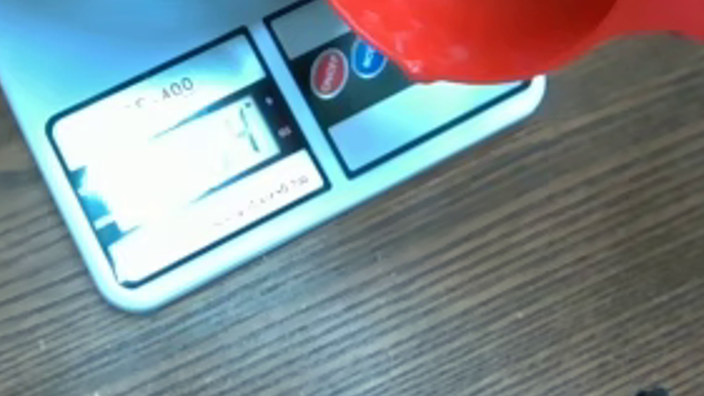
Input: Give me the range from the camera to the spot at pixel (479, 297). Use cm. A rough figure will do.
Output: 26 cm
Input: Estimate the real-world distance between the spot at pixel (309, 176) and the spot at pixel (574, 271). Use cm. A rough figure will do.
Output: 9 cm
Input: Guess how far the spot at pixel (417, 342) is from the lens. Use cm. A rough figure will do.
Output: 25 cm
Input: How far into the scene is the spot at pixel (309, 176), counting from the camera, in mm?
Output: 242 mm
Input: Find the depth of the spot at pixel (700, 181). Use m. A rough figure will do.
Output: 0.28 m
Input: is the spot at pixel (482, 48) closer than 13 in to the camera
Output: yep
